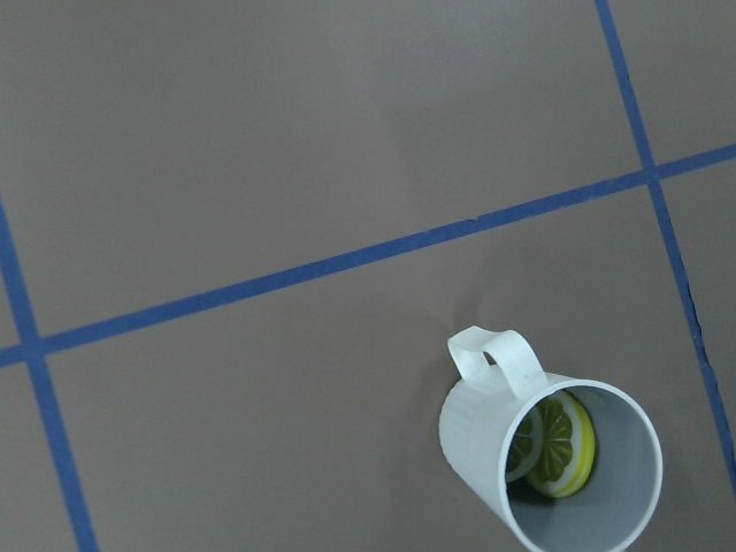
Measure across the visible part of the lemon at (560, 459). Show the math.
Actual size ≈ 5.7 cm
Edge pixels: (555, 497), (570, 395)
Size in pixels = √((570 − 555)² + (497 − 395)²) = 103 px
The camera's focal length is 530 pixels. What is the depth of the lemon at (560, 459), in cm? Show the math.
Distance from the camera = focal length × actual size / size in pixels = 530 × 5.7 / 103 = 29.3 cm
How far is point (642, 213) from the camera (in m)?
0.366
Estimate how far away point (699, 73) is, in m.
0.380
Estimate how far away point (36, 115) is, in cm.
30.0
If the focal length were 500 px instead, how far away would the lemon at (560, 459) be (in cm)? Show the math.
Distance from the camera = focal length × actual size / size in pixels = 500 × 5.7 / 103 = 27.7 cm
